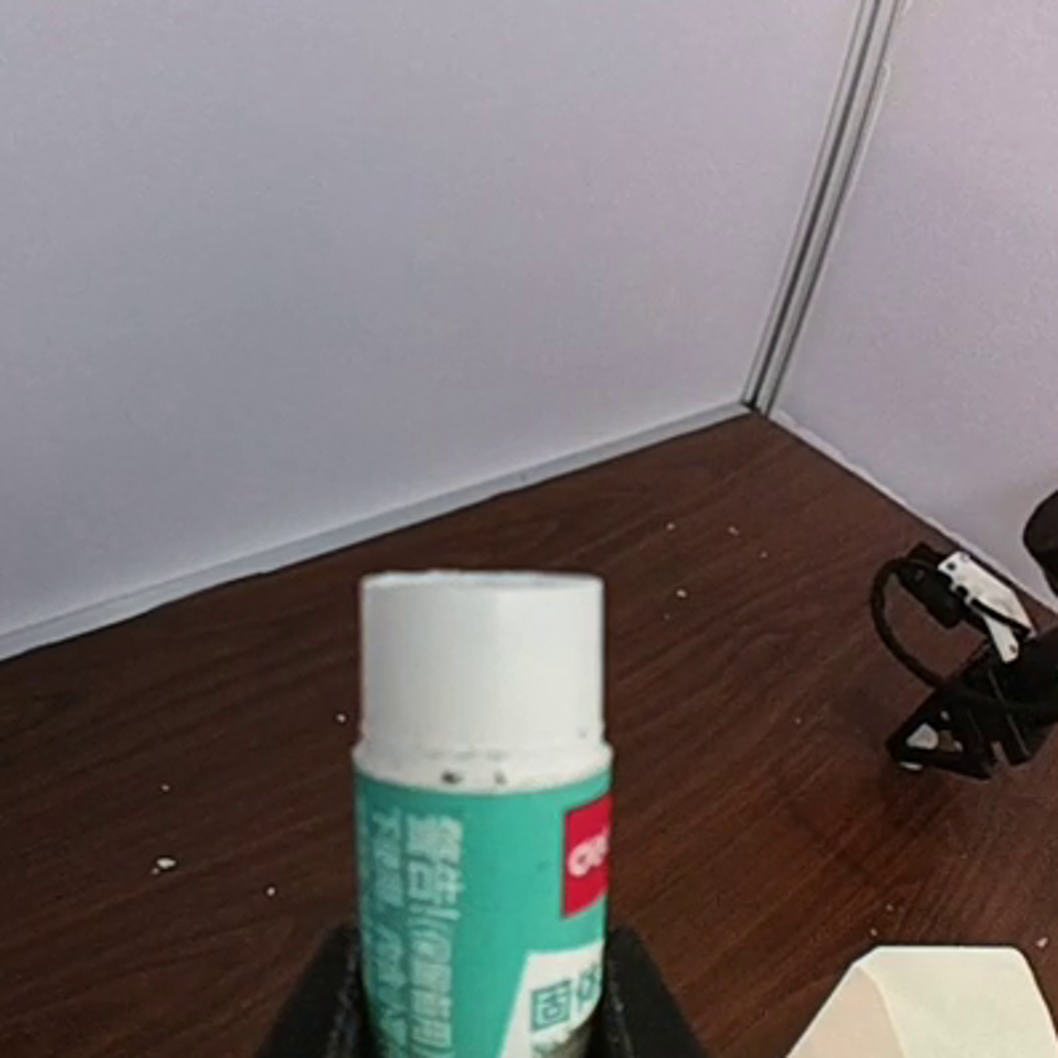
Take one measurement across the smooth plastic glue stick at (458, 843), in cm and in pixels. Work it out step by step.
True size: about 2.1 cm
Opposite edges: (358, 843), (606, 843)
Size in pixels = 606 - 358 = 248 px
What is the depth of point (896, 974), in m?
0.40
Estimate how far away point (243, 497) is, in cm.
59.5
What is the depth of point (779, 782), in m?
0.52
